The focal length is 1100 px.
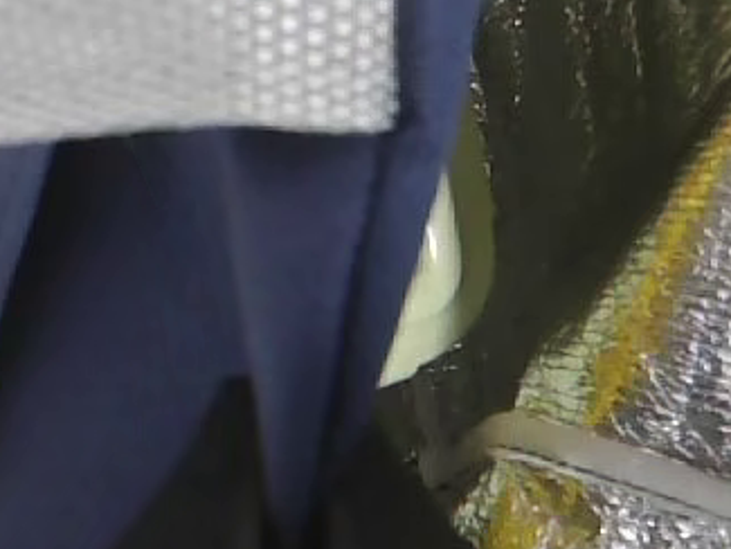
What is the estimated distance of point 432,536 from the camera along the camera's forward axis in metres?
0.088

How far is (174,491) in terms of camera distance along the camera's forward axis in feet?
0.300

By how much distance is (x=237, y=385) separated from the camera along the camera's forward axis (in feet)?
0.382

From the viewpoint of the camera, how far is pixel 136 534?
8.5 cm

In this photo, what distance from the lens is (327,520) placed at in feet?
0.298

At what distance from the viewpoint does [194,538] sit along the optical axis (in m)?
0.085

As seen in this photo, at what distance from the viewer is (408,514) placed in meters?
0.091

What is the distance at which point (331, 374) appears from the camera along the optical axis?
0.102 metres

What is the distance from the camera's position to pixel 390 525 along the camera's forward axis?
0.089 metres

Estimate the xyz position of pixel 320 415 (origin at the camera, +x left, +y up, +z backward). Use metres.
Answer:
(0.004, -0.014, -0.110)
